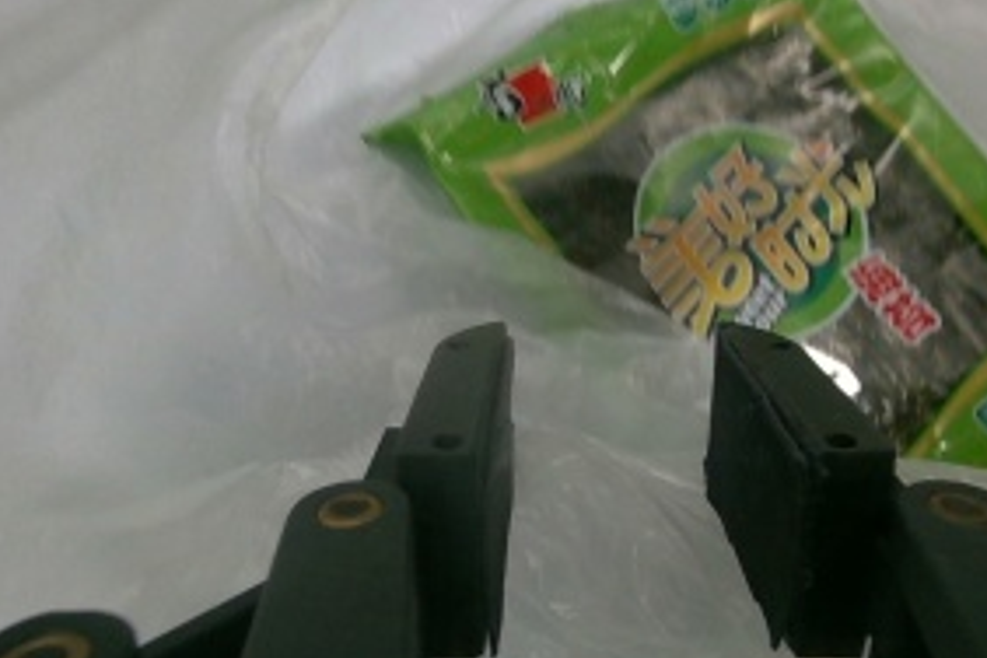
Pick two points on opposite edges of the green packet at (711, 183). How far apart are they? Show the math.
Real span ≈ 11.8 cm
Edges: (573, 14), (934, 456)
Span in pixels = sqrt((934 - 573)^2 + (456 - 14)^2) = 571 px
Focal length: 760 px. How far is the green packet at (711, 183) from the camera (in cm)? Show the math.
Distance from the camera = focal length * real span / span in pixels = 760 * 11.8 / 571 = 15.7 cm
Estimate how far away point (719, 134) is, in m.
0.164
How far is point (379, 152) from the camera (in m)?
0.176
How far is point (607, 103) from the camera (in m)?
0.162
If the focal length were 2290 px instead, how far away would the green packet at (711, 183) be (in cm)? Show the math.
Distance from the camera = focal length * real span / span in pixels = 2290 * 11.8 / 571 = 47.3 cm
